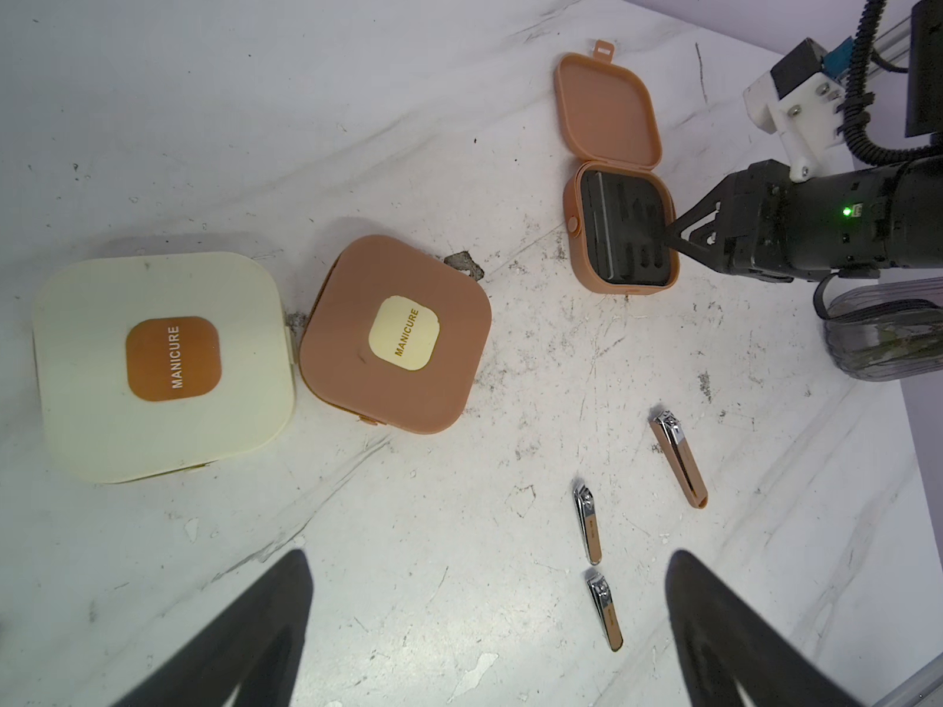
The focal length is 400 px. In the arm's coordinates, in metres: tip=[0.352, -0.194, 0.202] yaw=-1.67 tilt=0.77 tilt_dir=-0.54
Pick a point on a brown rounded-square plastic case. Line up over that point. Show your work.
Brown rounded-square plastic case: pixel (607, 121)
Going straight down, the gripper lands at: (389, 490)
Error right in the image ~ 0.183 m
Error up in the image ~ 0.304 m
Image right, in the arm's axes = (cos(yaw), sin(yaw)) = (cos(-1.67), sin(-1.67)) = (-0.099, -0.995)
Image up, in the arm's axes = (-sin(yaw), cos(yaw)) = (0.995, -0.099)
Move = error right * image right + error up * image up = 0.183 * (-0.099, -0.995) + 0.304 * (0.995, -0.099) = (0.284, -0.212) m
Target = tip + move = (0.352, -0.194) + (0.284, -0.212) = (0.636, -0.406) m
Length of the move = sqrt(0.284**2 + (-0.212)**2) = 0.354 m
Lined up already (within 0.02 m)? 0.354 >= 0.02, so no
